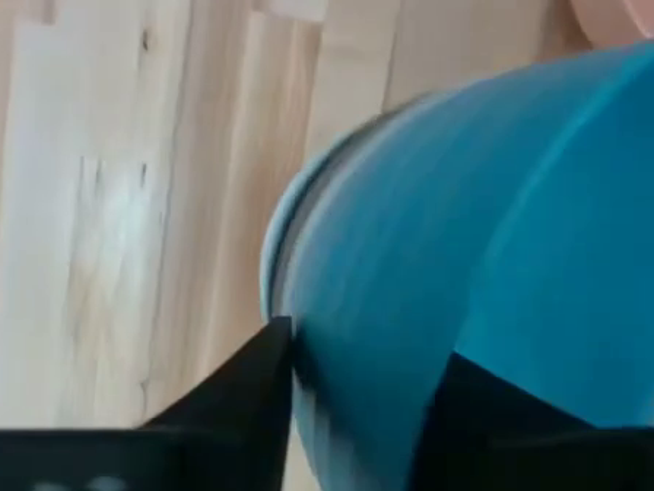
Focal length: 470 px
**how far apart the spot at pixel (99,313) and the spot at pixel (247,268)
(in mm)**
Estimated: 94 millimetres.

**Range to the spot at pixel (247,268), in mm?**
About 288 millimetres.

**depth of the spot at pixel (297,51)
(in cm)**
It's roughly 28.0 centimetres from the lens.

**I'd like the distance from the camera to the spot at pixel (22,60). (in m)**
Its depth is about 0.254 metres.

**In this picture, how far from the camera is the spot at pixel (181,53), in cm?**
26.9 centimetres or so.

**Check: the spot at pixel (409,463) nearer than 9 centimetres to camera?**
yes

